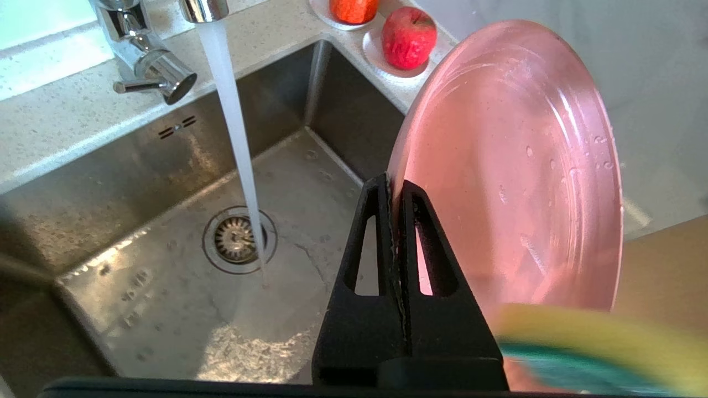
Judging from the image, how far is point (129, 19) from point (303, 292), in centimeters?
43 cm
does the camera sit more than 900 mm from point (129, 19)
no
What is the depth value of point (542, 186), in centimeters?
25 cm
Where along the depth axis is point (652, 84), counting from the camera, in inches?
16 in
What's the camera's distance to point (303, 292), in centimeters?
59 cm
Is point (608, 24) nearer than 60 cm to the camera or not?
yes
